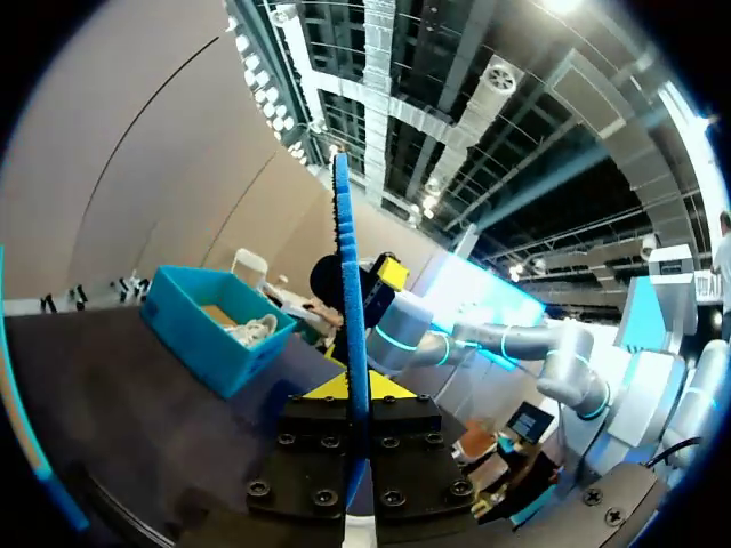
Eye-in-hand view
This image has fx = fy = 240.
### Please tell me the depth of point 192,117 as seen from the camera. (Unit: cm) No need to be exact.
around 108 centimetres

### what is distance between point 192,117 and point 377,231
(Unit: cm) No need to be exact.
around 211 centimetres

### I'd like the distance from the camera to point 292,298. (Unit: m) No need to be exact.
around 1.98 metres

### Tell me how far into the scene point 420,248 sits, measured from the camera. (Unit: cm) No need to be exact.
around 246 centimetres

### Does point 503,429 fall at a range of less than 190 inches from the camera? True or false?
true

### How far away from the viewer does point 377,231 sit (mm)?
around 2576 millimetres

